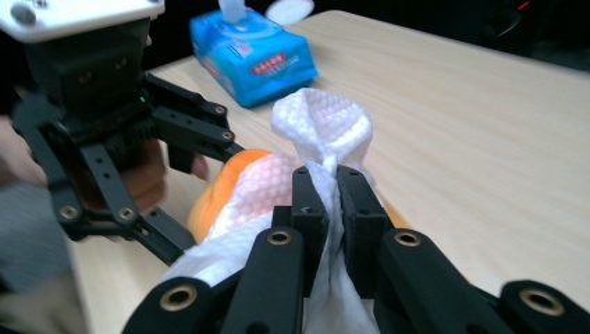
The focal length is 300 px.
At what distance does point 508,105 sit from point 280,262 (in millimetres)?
408

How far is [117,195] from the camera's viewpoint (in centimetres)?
14.0

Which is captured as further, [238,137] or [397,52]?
[397,52]

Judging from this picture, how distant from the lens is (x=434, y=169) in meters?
0.294

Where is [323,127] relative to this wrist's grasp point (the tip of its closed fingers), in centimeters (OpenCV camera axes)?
(0.4, -2.4, 1.9)

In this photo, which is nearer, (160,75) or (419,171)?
(419,171)

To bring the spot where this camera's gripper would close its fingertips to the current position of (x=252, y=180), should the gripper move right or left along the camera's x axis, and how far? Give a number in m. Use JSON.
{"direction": "left", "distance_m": 0.027}

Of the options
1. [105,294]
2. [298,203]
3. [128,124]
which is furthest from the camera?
[105,294]

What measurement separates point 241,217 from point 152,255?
0.172 m

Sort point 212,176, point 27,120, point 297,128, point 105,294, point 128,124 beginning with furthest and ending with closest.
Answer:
point 212,176
point 105,294
point 128,124
point 27,120
point 297,128

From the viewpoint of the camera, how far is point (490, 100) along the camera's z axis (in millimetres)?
370

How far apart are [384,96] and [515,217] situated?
21.1cm

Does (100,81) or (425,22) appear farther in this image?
(425,22)

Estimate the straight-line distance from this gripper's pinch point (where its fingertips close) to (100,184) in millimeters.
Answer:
105

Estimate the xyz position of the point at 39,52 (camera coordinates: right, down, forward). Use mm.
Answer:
(-117, -53, 138)

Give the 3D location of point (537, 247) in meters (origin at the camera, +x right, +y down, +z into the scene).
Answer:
(0.184, 0.061, 0.227)

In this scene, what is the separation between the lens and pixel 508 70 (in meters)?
0.421

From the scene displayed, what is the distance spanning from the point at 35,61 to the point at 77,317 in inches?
10.55

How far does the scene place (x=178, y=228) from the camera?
13.3 cm

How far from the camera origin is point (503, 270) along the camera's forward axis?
0.710ft

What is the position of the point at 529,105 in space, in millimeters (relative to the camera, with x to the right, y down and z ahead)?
(280, -74, 358)

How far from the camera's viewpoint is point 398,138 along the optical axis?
13.08 inches

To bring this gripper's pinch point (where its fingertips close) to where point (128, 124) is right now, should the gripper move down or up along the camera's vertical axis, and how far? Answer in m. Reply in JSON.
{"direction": "up", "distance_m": 0.032}

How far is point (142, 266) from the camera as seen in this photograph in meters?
0.242

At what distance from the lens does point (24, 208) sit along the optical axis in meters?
1.201

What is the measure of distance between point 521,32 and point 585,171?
1646mm

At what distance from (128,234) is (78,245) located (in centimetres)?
16.9
